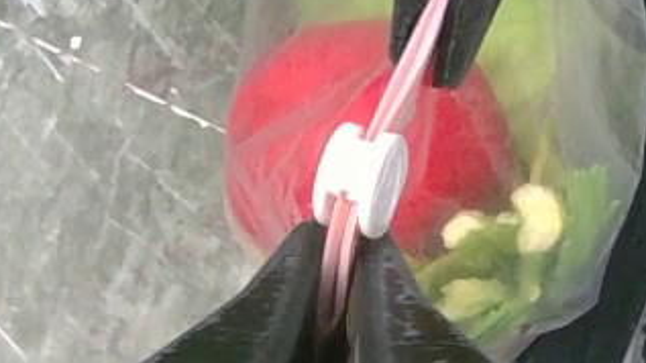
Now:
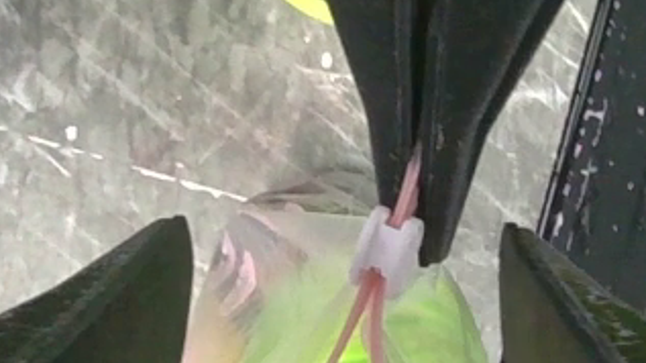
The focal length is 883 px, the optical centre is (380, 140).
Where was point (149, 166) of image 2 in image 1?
[143, 86]
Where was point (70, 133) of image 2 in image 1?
[74, 42]
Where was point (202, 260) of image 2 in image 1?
[175, 187]
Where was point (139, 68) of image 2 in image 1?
out of view
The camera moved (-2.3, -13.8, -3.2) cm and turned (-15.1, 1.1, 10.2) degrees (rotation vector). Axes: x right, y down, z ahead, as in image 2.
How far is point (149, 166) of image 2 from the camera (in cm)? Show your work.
Same point in image 1: (143, 86)
Lens distortion: small
With the camera's turn undone = (143, 86) rotated by (15.1, -1.1, -10.2) degrees = (86, -109)
Shift in y = -109 - 166 = -275 px
Pixels from centre = -109 - 140 = -249 px
Depth = (focal length * move down - pixels from centre * move ahead) / shift = (883 * (-13.8) - (-249) * (-3.2)) / (-275) = (-12185.4 - 796.8) / (-275) = -12982.2 / (-275) = 47.2 cm
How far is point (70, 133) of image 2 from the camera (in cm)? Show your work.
Same point in image 1: (74, 42)
Lens distortion: small
With the camera's turn undone = (74, 42) rotated by (15.1, -1.1, -10.2) degrees = (1, -144)
Shift in y = -144 - 133 = -277 px
Pixels from centre = -144 - 140 = -284 px
Depth = (focal length * move down - pixels from centre * move ahead) / shift = (883 * (-13.8) - (-284) * (-3.2)) / (-277) = (-12185.4 - 908.8) / (-277) = -13094.2 / (-277) = 47.3 cm
